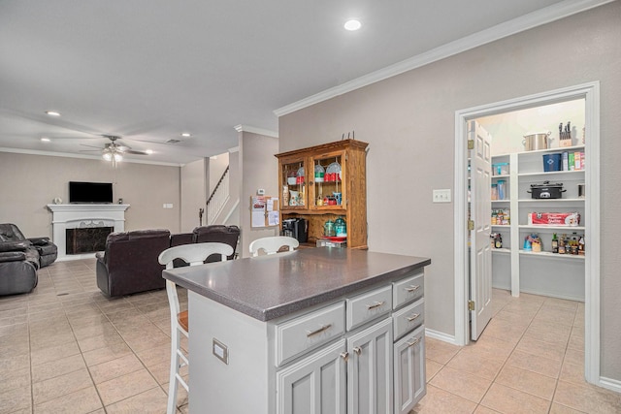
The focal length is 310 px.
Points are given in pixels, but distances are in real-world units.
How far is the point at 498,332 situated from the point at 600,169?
5.87ft

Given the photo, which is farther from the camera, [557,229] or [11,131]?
[11,131]

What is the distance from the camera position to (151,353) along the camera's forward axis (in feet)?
8.74

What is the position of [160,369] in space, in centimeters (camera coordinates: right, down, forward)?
(-117, 128, 240)

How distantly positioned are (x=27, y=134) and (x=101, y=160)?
2389 millimetres

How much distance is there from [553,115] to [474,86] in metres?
2.33

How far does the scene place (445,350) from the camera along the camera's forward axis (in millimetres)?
2684

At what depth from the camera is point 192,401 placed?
150 centimetres

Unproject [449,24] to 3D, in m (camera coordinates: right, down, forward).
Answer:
(1.12, -1.47, 2.46)

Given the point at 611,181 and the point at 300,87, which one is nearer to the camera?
the point at 611,181

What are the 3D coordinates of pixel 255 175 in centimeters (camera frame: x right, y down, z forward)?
(-99, -56, 551)

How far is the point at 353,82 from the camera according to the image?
354 centimetres

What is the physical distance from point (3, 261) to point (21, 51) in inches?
118

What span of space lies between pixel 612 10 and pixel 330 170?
98.6 inches

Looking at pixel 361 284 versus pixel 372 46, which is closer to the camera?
pixel 361 284

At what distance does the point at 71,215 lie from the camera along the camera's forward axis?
7648 mm

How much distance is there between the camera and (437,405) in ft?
6.40

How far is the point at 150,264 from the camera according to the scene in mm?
4301

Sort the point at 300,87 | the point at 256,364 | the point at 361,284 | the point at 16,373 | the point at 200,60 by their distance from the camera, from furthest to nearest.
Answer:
the point at 300,87 → the point at 200,60 → the point at 16,373 → the point at 361,284 → the point at 256,364

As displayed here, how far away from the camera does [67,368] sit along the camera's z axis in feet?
7.96

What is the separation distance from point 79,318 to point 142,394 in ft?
6.74

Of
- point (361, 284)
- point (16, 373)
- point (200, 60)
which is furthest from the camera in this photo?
point (200, 60)

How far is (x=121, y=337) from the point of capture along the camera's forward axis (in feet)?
9.77
